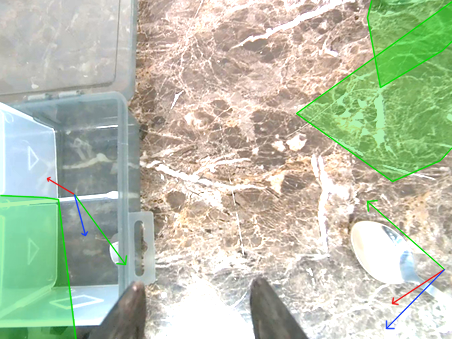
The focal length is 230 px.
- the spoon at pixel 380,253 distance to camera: 16.3cm
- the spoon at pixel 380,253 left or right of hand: right
